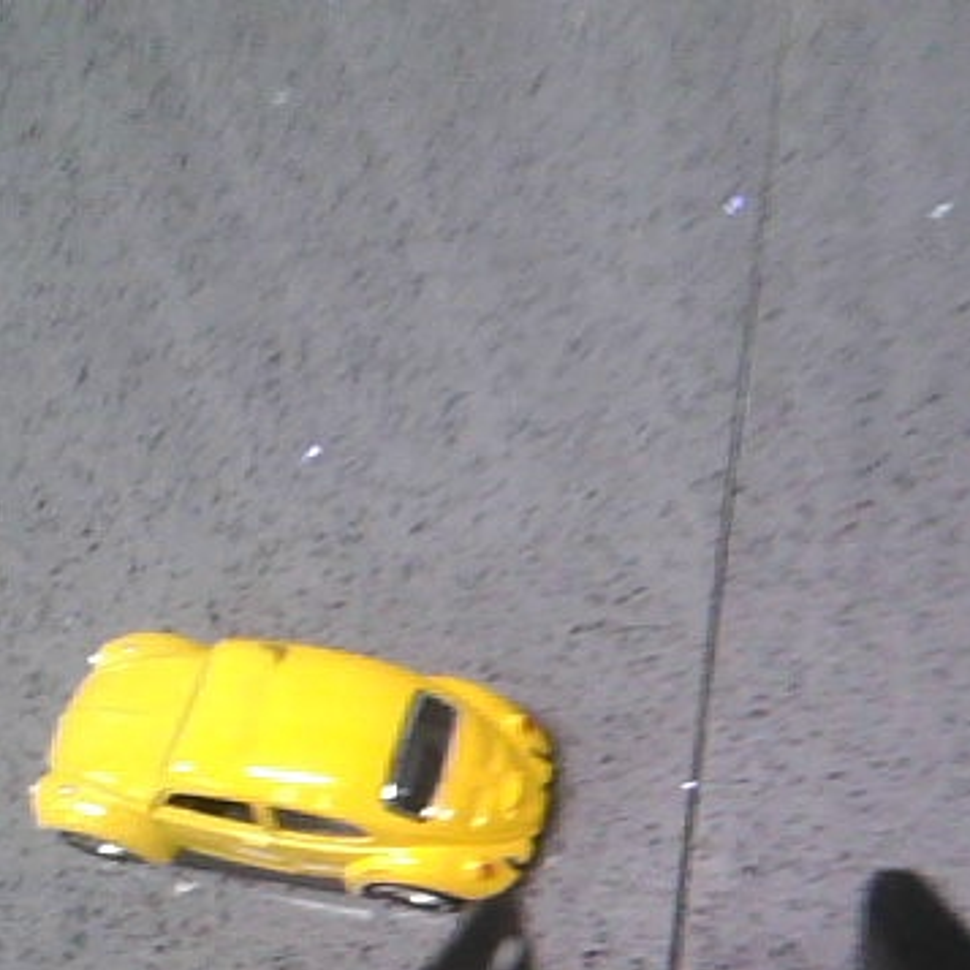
required jaw opening for the beetle - 5 cm.
length estimate for the beetle - 11 cm.
